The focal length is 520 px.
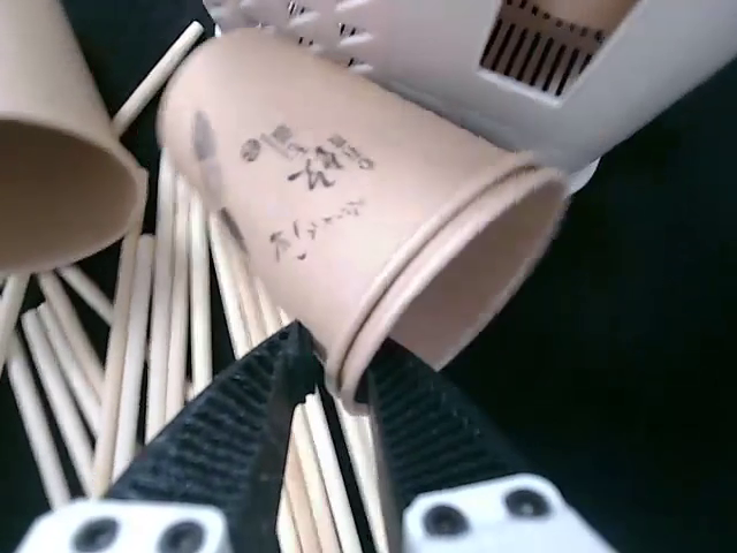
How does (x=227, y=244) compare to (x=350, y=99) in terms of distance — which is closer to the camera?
(x=350, y=99)

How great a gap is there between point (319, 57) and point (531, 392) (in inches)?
4.95

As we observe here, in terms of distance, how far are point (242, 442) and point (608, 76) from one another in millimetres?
99

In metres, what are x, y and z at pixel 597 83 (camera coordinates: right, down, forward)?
(0.048, -0.038, 0.108)

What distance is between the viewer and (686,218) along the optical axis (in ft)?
0.598

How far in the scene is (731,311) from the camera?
0.178 metres

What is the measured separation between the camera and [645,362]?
17.6 centimetres

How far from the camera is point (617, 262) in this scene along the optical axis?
181 mm

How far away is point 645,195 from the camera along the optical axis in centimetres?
18.4

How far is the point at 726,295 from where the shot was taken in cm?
17.8

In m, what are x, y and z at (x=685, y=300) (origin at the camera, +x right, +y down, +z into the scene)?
(0.110, 0.011, 0.179)

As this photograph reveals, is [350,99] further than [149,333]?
No

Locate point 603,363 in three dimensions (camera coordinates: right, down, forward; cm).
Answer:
(8.1, 3.2, 17.7)

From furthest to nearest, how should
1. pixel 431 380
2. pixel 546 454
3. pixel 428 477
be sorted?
pixel 546 454 > pixel 431 380 > pixel 428 477

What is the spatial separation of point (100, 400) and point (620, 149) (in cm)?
20.0

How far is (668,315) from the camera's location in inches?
7.02

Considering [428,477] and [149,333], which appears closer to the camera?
[428,477]

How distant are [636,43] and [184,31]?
161 mm

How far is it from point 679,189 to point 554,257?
0.050m

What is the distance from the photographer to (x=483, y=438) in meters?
0.094

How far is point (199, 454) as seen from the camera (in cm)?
9.1

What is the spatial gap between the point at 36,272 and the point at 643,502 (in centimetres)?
22.0

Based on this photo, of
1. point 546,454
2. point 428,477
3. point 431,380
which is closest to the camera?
point 428,477
